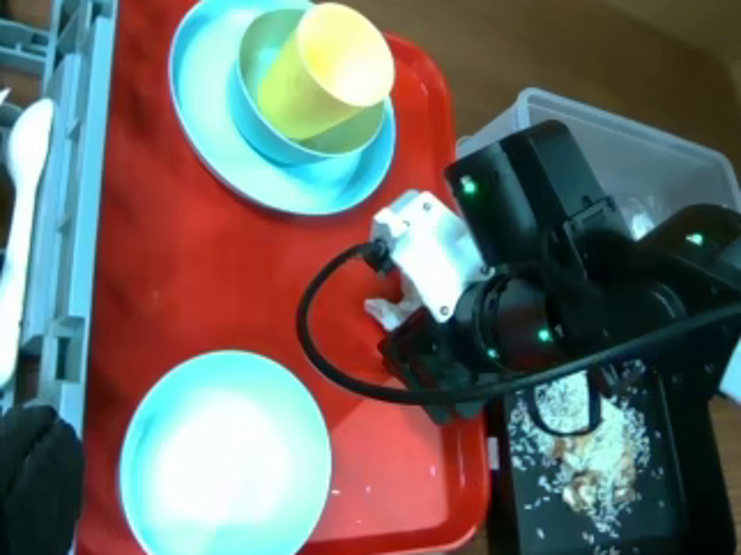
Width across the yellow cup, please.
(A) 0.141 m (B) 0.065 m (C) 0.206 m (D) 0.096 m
B

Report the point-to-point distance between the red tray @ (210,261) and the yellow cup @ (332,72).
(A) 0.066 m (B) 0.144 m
B

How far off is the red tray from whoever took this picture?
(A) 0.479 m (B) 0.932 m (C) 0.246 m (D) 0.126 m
A

